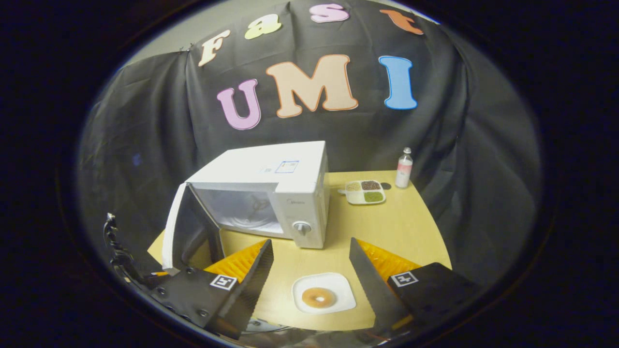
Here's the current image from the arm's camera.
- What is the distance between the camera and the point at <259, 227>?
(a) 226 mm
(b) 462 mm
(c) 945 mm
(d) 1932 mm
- (b)
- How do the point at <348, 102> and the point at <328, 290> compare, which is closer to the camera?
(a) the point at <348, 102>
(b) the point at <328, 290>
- (b)
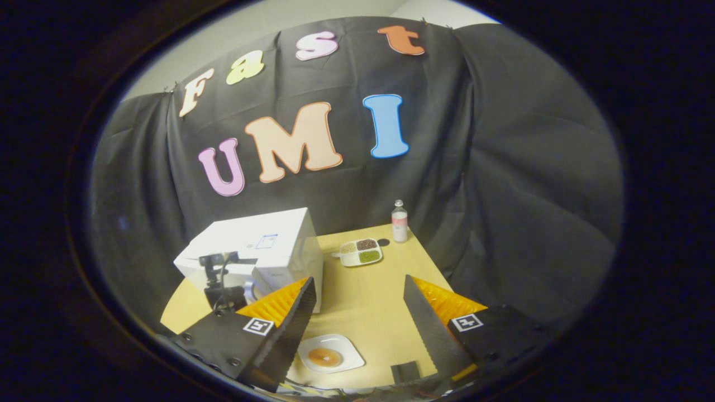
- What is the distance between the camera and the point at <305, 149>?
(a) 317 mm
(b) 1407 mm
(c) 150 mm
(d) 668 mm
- (d)
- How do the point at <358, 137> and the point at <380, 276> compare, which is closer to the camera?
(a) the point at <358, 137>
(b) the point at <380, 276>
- (b)
